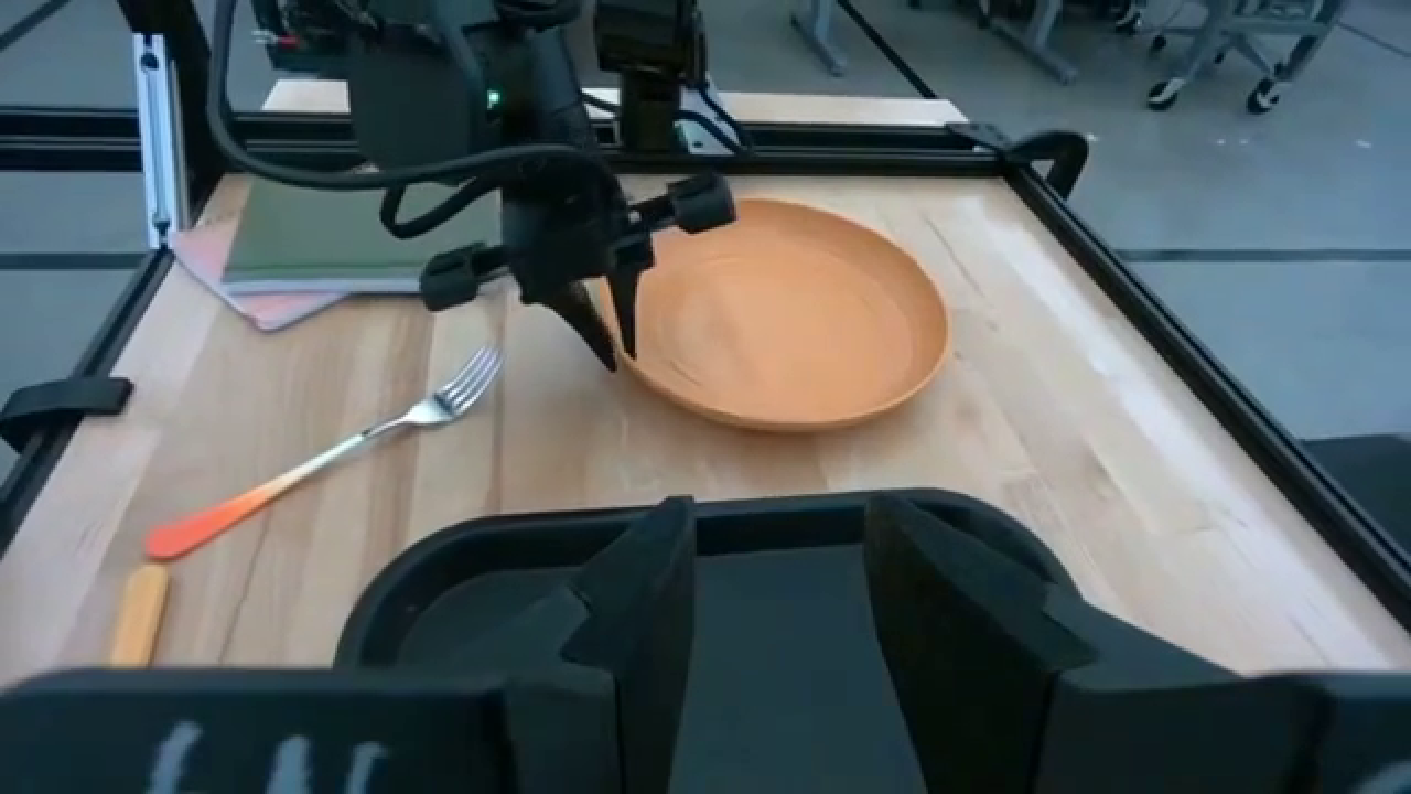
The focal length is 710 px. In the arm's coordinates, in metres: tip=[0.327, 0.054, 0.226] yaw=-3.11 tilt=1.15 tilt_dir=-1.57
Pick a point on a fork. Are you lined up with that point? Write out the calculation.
Fork: at (179, 537)
Spot straight below the gripper: below the image
Offset right in the image ≈ -0.260 m
Offset up in the image ≈ 0.135 m
Image right, in the arm's axes = (cos(yaw), sin(yaw)) = (cos(-3.11), sin(-3.11)) = (-1.000, -0.032)
Image up, in the arm's axes = (-sin(yaw), cos(yaw)) = (0.032, -1.000)
Move = offset right * image right + offset up * image up = -0.260 * (-1.000, -0.032) + 0.135 * (0.032, -1.000) = (0.264, -0.127) m
New position = tip + move = (0.327, 0.054) + (0.264, -0.127) = (0.591, -0.073) m
Distance to move = sqrt(0.264^2 + (-0.127)^2) = 0.293 m
Lined up (within 0.02 m)? 0.293 >= 0.02, so no
